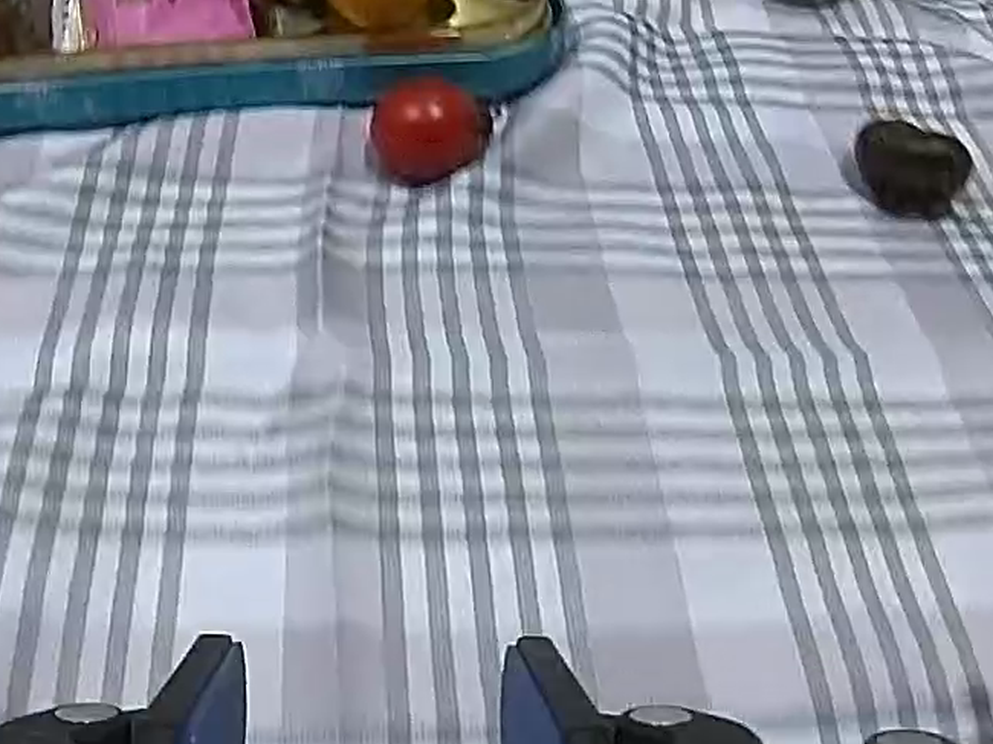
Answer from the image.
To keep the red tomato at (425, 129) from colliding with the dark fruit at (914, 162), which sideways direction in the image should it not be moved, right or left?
right

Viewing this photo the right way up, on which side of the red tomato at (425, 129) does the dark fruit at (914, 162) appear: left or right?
right

